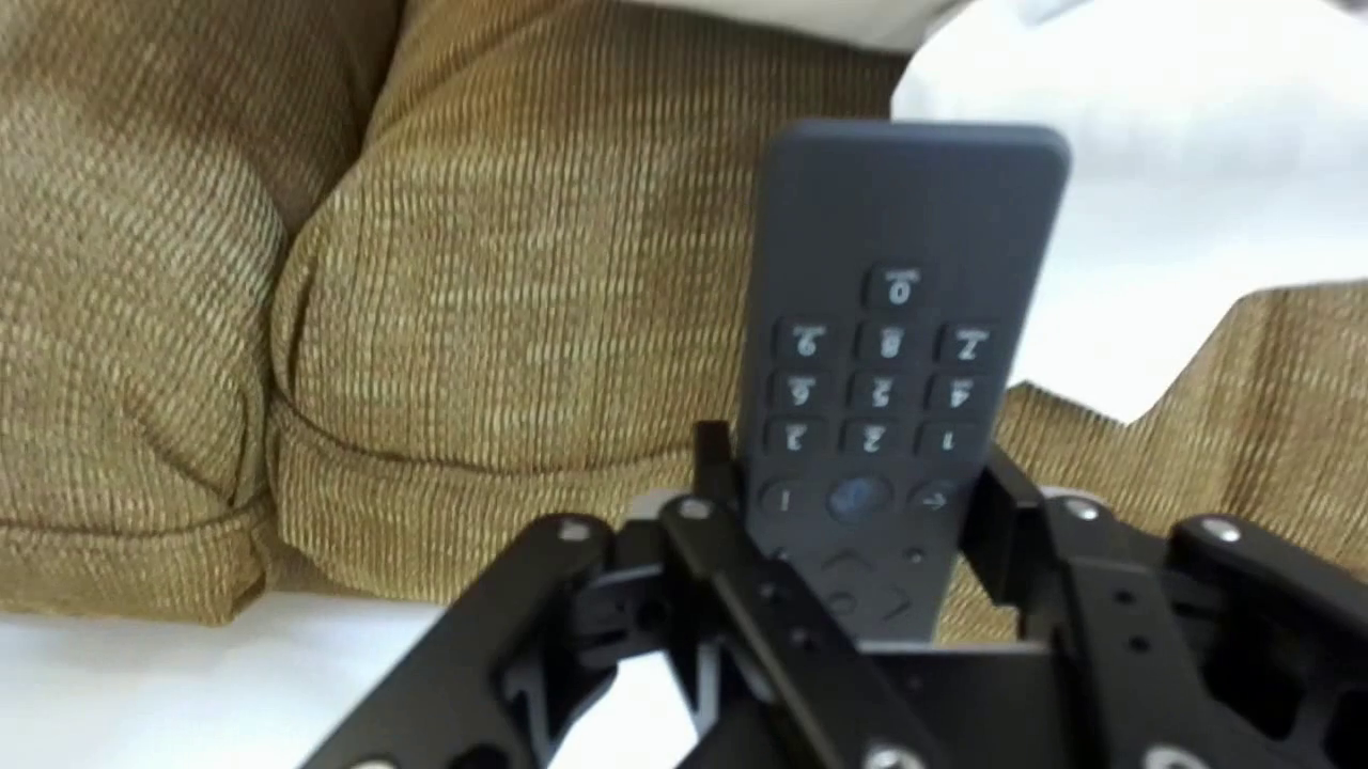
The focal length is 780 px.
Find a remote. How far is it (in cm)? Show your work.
Location: (892, 319)
Opposite edges: (747, 327), (1001, 399)
Span in the image = √((1001 - 747)² + (399 - 327)²) = 264 px
True span ≈ 4.6 cm
Distance from the camera = focal length · true span / span in the image = 780 · 4.6 / 264 = 13.6 cm
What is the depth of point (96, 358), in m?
0.272
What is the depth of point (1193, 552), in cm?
11.5
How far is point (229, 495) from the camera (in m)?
0.313
